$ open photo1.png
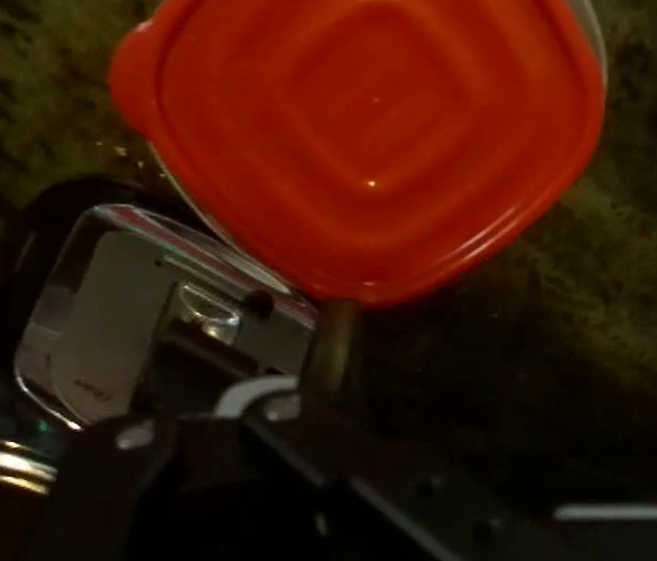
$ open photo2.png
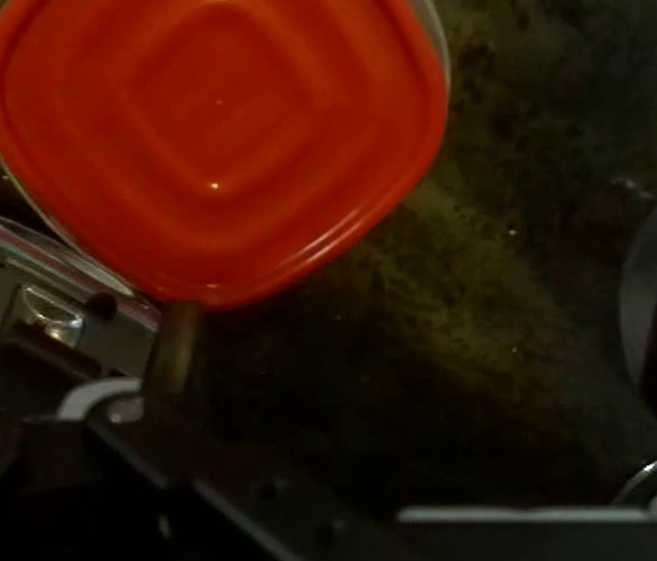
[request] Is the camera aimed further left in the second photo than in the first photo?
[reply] No
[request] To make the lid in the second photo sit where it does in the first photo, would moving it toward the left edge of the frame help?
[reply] No
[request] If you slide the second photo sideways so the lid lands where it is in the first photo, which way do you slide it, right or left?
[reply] Right
